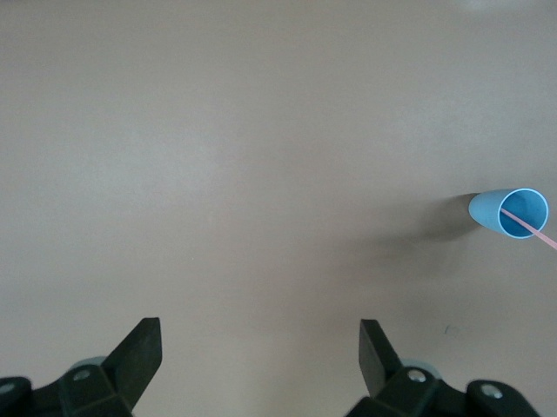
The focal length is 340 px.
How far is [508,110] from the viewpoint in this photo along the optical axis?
1.936 ft

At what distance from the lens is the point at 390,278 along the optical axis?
62.3 cm

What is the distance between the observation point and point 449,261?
0.620m

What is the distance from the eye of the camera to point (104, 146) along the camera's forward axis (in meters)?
0.593

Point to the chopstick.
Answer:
(526, 226)

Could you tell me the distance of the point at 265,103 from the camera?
58.6 cm

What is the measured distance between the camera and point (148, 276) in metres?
0.620

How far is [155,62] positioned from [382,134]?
414 mm

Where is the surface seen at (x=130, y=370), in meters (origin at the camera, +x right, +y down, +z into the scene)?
(-0.055, 0.057, 0.121)

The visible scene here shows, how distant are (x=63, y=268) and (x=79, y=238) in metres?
0.067

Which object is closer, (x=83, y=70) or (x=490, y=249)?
(x=83, y=70)

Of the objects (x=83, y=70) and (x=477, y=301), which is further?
(x=477, y=301)

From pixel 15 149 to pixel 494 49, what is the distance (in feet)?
2.818

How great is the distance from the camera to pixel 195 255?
61.6cm

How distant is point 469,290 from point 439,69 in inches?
16.00

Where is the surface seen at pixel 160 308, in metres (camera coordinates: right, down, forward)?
(-0.225, 0.181, 0.627)

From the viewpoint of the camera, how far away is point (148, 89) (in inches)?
22.95

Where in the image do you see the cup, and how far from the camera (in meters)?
(510,213), 0.544 meters
